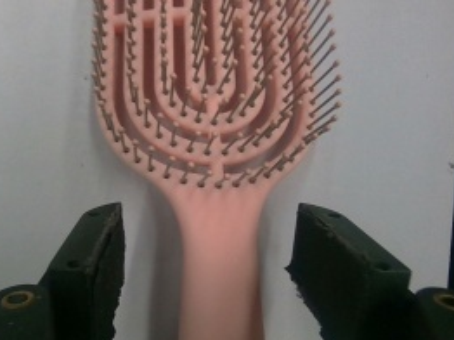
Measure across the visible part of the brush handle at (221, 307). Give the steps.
True size ≈ 2.0 cm
Edge pixels: (181, 308), (261, 307)
Apparent size = √((261 - 181)² + (308 - 307)²) = 80 px
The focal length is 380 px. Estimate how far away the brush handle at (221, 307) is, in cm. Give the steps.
Depth = focal length · true size / apparent size = 380 · 2.0 / 80 = 9.5 cm
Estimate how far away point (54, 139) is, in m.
0.122
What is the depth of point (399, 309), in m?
0.066
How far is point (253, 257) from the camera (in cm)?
9.8
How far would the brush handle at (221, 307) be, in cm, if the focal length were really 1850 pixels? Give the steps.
Depth = focal length · true size / apparent size = 1850 · 2.0 / 80 = 46.2 cm
